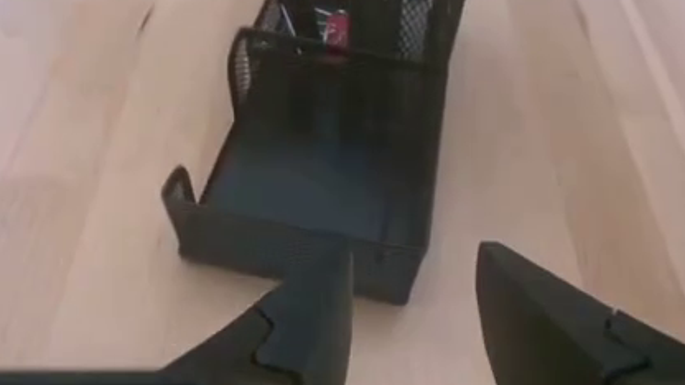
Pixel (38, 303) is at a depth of 227 millimeters.
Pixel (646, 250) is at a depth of 254 millimeters.
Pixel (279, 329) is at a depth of 68 millimeters.
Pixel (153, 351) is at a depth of 218 millimeters.
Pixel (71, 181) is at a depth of 263 millimeters.
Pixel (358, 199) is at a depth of 260 millimeters.
